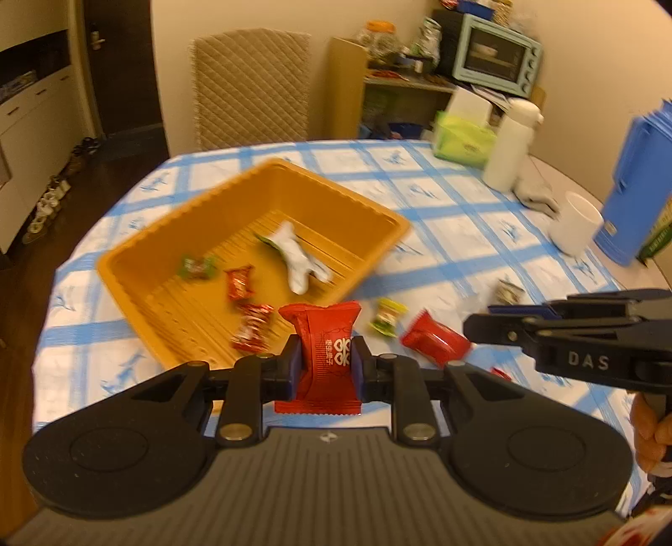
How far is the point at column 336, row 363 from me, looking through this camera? 14.2 cm
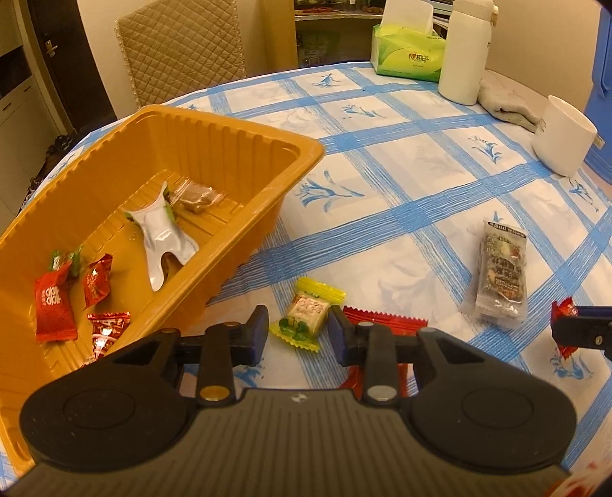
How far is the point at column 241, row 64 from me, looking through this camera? 87.7 cm
